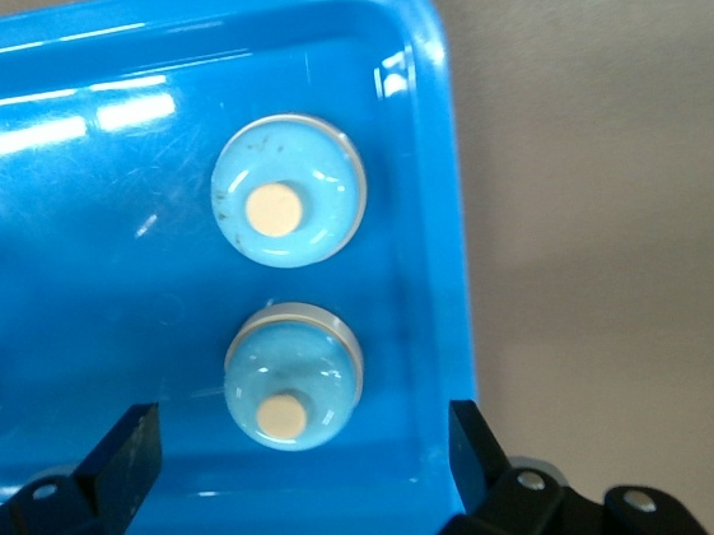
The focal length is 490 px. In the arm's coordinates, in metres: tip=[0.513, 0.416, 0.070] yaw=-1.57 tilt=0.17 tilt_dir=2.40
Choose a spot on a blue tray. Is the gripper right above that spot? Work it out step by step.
Blue tray: at (97, 296)
Where the gripper would land: (320, 353)
Gap right in the image ≈ -0.112 m
Gap up in the image ≈ 0.012 m
Image right, in the arm's axes = (cos(yaw), sin(yaw)) = (cos(-1.57), sin(-1.57)) = (0.001, -1.000)
Image up, in the arm's axes = (-sin(yaw), cos(yaw)) = (1.000, 0.001)
Move = gap right · image right + gap up · image up = -0.112 · (0.001, -1.000) + 0.012 · (1.000, 0.001) = (0.012, 0.112) m
Target = tip + move = (0.513, 0.416) + (0.012, 0.112) = (0.525, 0.528) m
Distance to move = √(0.012² + 0.112²) = 0.113 m
Lined up (within 0.02 m)? 0.113 ≥ 0.02, so no
